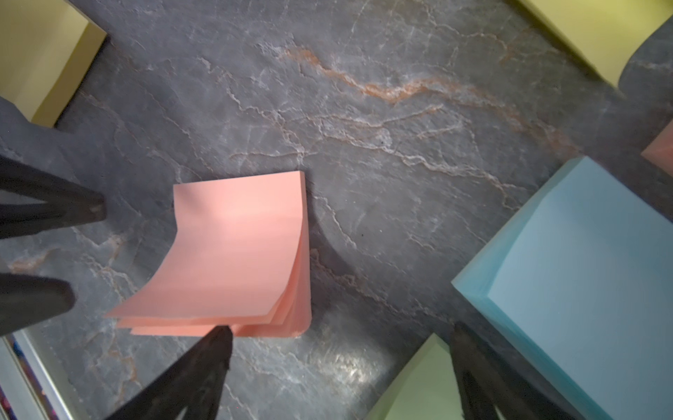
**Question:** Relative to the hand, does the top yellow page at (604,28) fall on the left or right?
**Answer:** The answer is right.

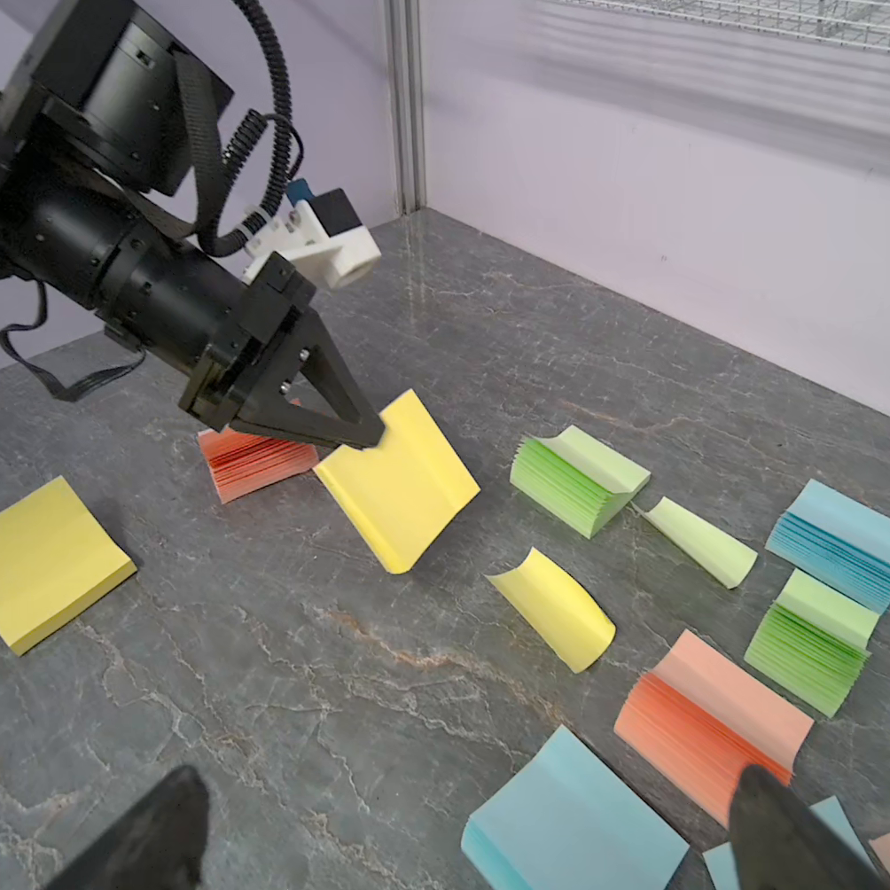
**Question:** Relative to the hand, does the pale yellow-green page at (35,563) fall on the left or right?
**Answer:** The answer is left.

